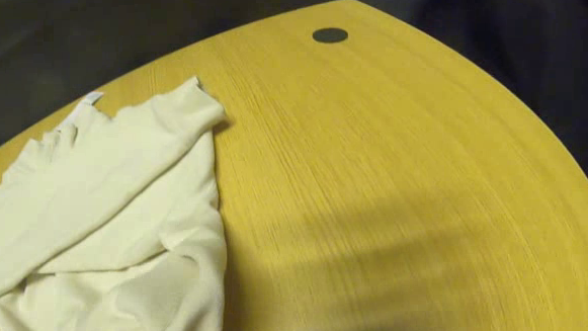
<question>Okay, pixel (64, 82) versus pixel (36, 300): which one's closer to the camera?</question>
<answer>Pixel (36, 300), by the look of it.</answer>
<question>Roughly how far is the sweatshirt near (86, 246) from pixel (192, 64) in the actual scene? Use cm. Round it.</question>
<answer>Looks like 39 cm.</answer>
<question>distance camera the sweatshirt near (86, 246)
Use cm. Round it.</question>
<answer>25 cm from the camera.</answer>
